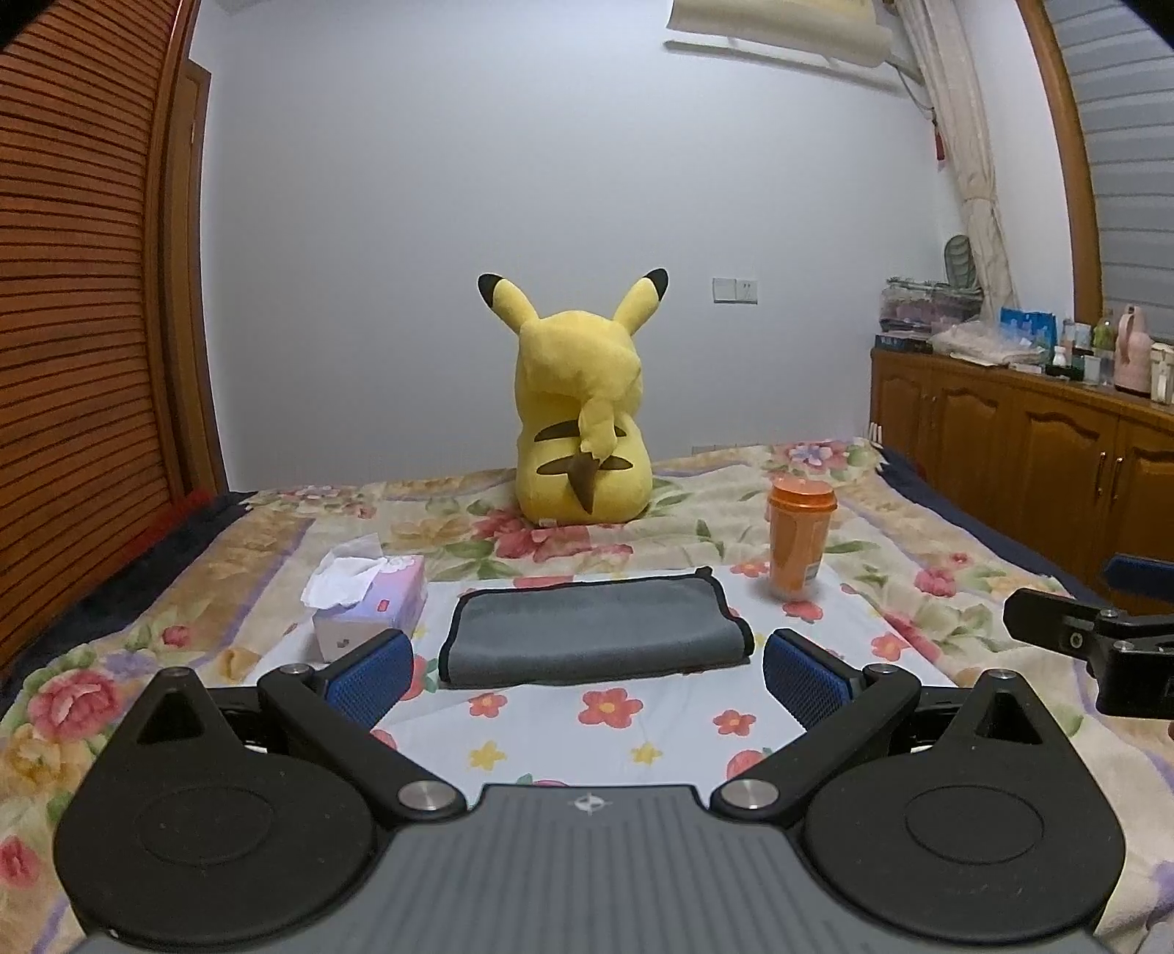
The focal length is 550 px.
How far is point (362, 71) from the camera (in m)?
1.383
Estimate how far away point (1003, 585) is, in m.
0.623
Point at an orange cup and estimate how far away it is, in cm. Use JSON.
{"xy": [800, 505], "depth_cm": 57.6}
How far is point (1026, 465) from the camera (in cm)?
117.2
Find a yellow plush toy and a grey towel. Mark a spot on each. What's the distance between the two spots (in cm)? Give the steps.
Yellow plush toy: at (585, 468), depth ≈ 85.6 cm
Grey towel: at (560, 634), depth ≈ 55.1 cm
Offset across the image ≈ 19.3 cm
Depth offset = 85.6 - 55.1 = 30.5 cm
Total distance = √(offset across the image² + depth offset²) = √(19.3² + 30.5²) = 36.1 cm
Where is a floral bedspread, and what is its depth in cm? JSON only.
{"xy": [939, 588], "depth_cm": 64.6}
